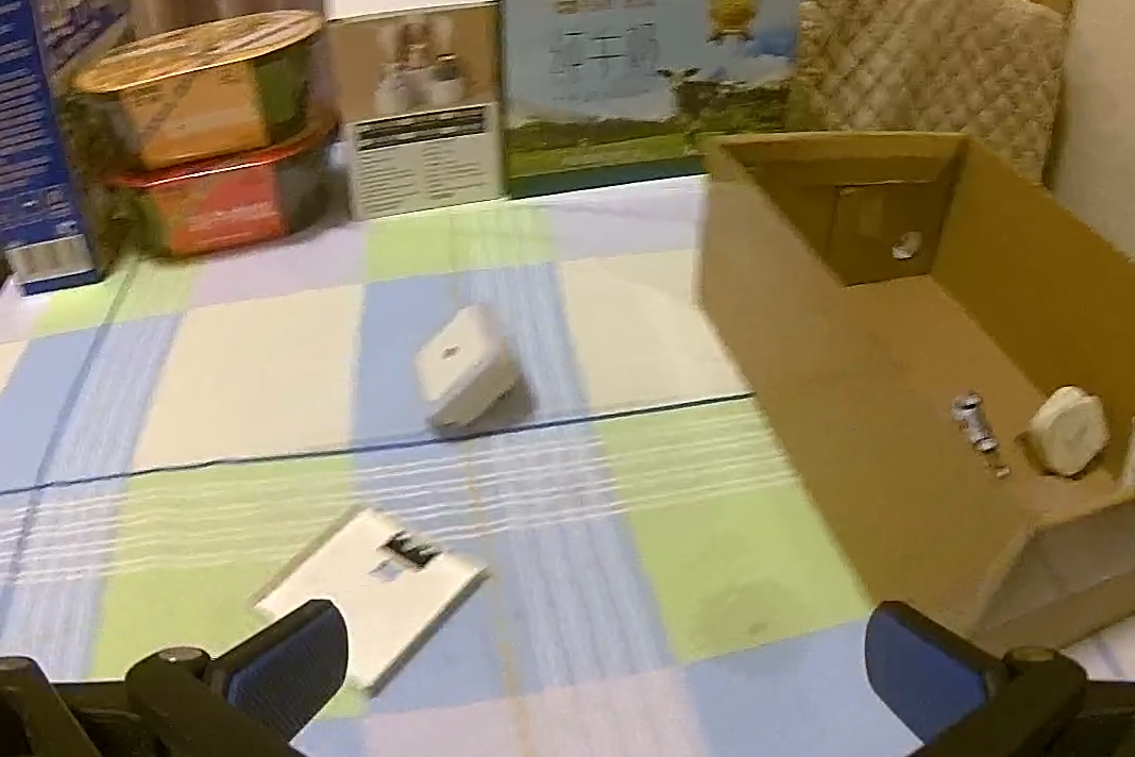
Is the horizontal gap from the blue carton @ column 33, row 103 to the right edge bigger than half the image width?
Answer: Yes
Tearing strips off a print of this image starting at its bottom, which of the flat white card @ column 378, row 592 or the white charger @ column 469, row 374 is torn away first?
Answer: The flat white card
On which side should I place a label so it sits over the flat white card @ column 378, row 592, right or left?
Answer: Left
